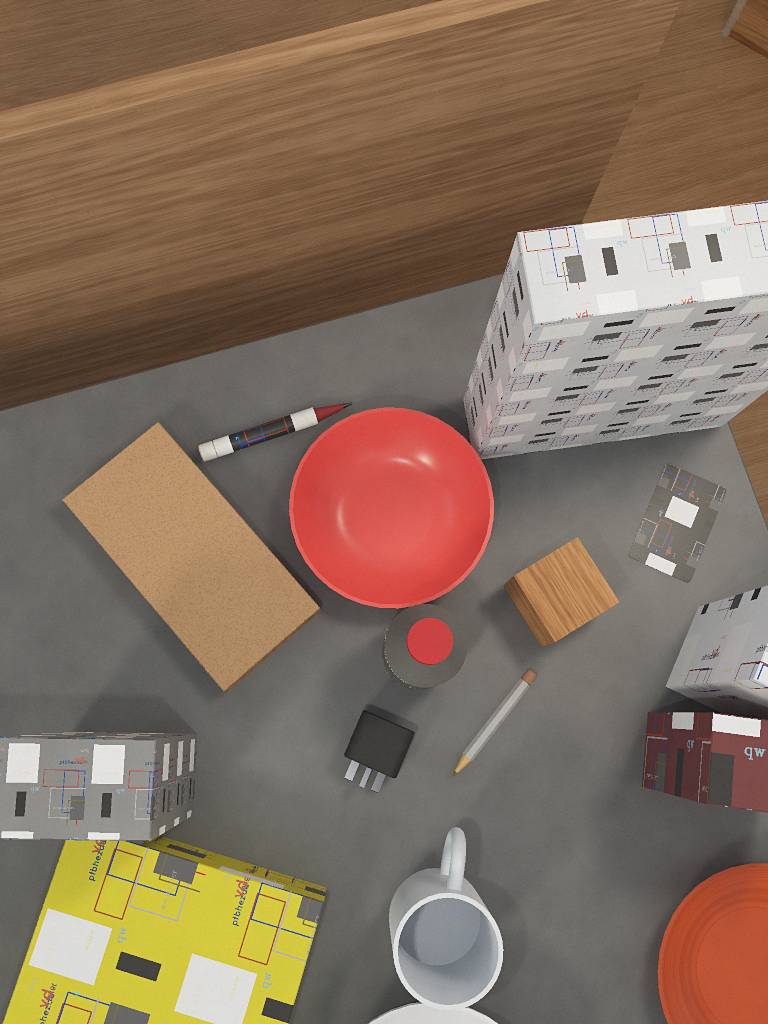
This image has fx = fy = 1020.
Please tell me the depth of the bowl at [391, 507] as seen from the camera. 827mm.
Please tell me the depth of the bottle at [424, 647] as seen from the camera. 668mm.
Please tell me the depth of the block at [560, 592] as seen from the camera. 763mm.
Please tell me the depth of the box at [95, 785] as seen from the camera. 627mm.
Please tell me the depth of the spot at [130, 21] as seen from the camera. 1597mm.
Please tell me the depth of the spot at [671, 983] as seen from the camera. 749mm.
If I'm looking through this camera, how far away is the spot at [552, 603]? 761mm.
